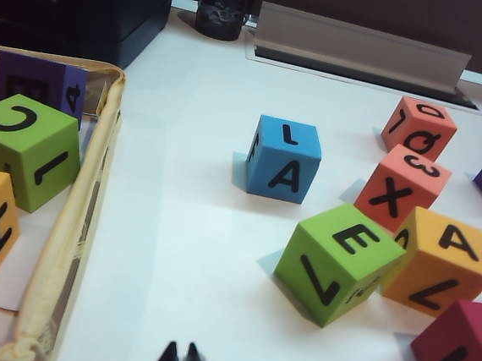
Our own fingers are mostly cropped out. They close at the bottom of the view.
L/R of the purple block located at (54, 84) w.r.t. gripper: left
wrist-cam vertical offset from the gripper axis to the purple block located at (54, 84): up 0.02 m
